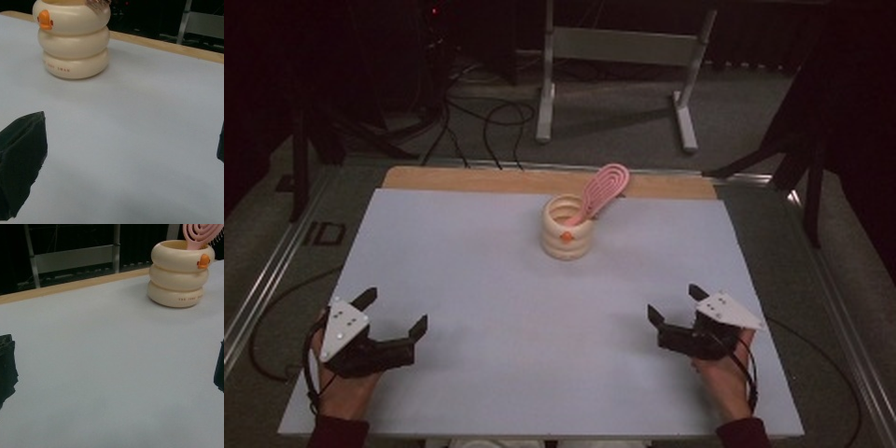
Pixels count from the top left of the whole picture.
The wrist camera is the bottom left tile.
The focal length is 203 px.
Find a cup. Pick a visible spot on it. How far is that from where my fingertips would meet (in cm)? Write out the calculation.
Where the fingertips would meet: pixel (113, 349), depth ≈ 11.4 cm
Cup: pixel (179, 274), depth ≈ 33.0 cm
Forward = object depth - fingertip depth = 33.0 - 11.4 = 21.6 cm
Right of the fingertips ≈ 12.7 cm
Down from the fingertips ≈ -10.8 cm
Total distance = √(forward² + right² + down²) = √(21.6² + 12.7² + (-10.8)²) = 27.3 cm
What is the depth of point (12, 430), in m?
0.186
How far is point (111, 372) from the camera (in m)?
0.241
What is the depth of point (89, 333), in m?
0.307
